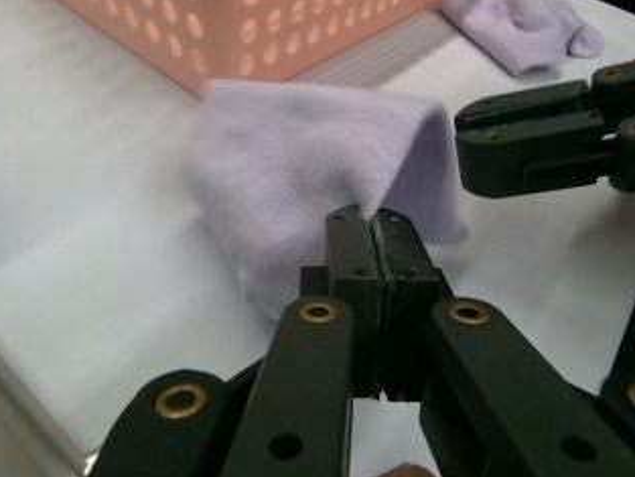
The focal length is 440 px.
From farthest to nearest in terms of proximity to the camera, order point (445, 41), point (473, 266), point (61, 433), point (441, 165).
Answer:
1. point (445, 41)
2. point (473, 266)
3. point (441, 165)
4. point (61, 433)

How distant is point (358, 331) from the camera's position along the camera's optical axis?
8.0cm

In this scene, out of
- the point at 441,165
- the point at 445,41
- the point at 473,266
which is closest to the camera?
the point at 441,165

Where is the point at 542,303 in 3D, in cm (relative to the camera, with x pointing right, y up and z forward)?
(8.5, -2.5, 16.6)

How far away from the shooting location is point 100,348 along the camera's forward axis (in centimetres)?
13.1

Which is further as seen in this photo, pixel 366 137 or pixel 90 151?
pixel 90 151

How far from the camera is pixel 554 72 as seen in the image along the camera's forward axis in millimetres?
271

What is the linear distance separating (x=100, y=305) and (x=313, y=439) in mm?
112

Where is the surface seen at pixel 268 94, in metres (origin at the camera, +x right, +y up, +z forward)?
(-0.016, 0.047, 0.143)

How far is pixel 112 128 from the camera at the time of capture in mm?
186

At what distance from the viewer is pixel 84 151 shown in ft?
0.580

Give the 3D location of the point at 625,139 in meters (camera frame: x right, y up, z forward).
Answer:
(0.081, 0.026, 0.114)

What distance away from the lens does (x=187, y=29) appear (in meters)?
0.179

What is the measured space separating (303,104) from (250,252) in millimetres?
50

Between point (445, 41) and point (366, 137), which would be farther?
point (445, 41)

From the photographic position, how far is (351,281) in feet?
0.258

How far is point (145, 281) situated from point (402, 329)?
9.8 cm

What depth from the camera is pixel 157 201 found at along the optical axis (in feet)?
0.547

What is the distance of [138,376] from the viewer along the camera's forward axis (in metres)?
0.128

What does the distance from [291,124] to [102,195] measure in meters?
0.080

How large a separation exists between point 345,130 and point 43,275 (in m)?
0.107

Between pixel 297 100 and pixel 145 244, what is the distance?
7.3 cm

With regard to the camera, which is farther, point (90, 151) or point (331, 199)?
point (90, 151)
